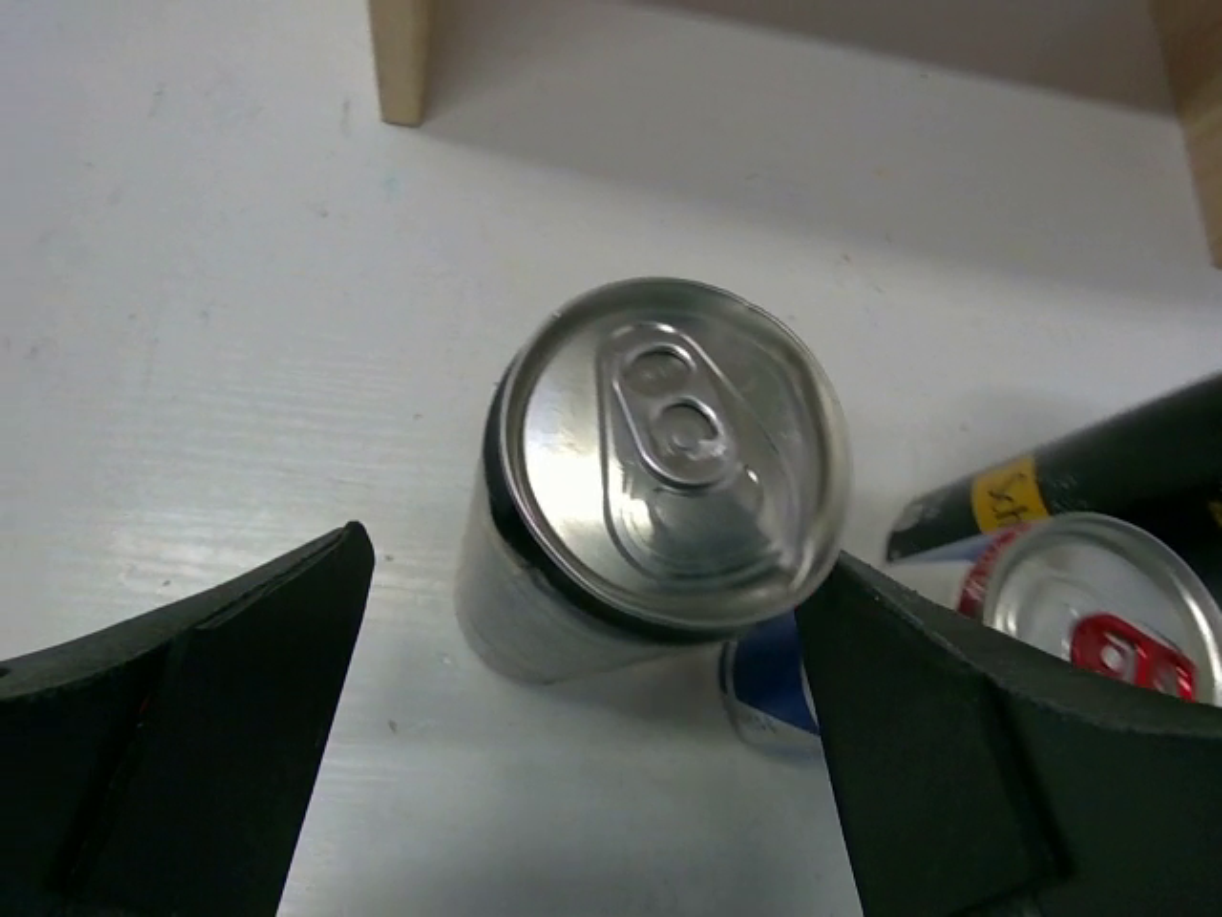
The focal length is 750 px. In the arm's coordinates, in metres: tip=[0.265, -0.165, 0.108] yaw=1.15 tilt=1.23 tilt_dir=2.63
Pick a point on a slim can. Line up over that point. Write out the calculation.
Slim can: at (659, 505)
Where the gripper would land: (578, 552)
Error right in the image ~ 0.002 m
Error up in the image ~ -0.004 m
Image right, in the arm's axes = (cos(yaw), sin(yaw)) = (cos(1.15), sin(1.15)) = (0.408, 0.913)
Image up, in the arm's axes = (-sin(yaw), cos(yaw)) = (-0.913, 0.408)
Move = error right * image right + error up * image up = 0.002 * (0.408, 0.913) + (-0.004) * (-0.913, 0.408) = (0.004, 0.000) m
Goal = tip + move = (0.265, -0.165) + (0.004, 0.000) = (0.269, -0.165) m
Distance to move = sqrt(0.004**2 + 0.000**2) = 0.004 m
Lined up before the move (within 0.02 m)? 0.004 < 0.02, so yes
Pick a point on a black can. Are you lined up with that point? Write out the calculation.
Black can: at (1142, 467)
Where the gripper would land: (578, 552)
Error right in the image ~ 0.123 m
Error up in the image ~ 0.022 m
Image right, in the arm's axes = (cos(yaw), sin(yaw)) = (cos(1.15), sin(1.15)) = (0.408, 0.913)
Image up, in the arm's axes = (-sin(yaw), cos(yaw)) = (-0.913, 0.408)
Move = error right * image right + error up * image up = 0.123 * (0.408, 0.913) + 0.022 * (-0.913, 0.408) = (0.030, 0.121) m
Goal = tip + move = (0.265, -0.165) + (0.030, 0.121) = (0.295, -0.044) m
Distance to move = sqrt(0.030**2 + 0.121**2) = 0.125 m
Lined up (within 0.02 m)? 0.125 >= 0.02, so no
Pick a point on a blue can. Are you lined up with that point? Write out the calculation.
Blue can: at (770, 705)
Where the gripper would land: (578, 552)
Error right in the image ~ 0.065 m
Error up in the image ~ -0.028 m
Image right, in the arm's axes = (cos(yaw), sin(yaw)) = (cos(1.15), sin(1.15)) = (0.408, 0.913)
Image up, in the arm's axes = (-sin(yaw), cos(yaw)) = (-0.913, 0.408)
Move = error right * image right + error up * image up = 0.065 * (0.408, 0.913) + (-0.028) * (-0.913, 0.408) = (0.052, 0.048) m
Goal = tip + move = (0.265, -0.165) + (0.052, 0.048) = (0.317, -0.117) m
Distance to move = sqrt(0.052**2 + 0.048**2) = 0.071 m
Lined up (within 0.02 m)? 0.071 >= 0.02, so no
